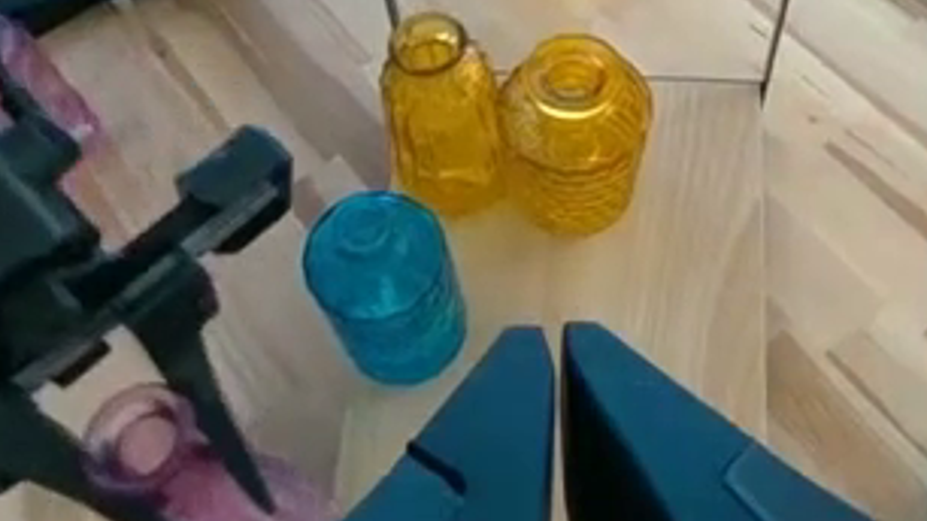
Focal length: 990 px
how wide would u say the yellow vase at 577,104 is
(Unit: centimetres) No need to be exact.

7 centimetres

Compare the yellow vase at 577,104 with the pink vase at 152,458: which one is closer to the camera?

the pink vase

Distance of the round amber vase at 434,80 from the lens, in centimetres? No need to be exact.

45 centimetres

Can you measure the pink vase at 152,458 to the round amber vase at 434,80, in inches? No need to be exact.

9 inches

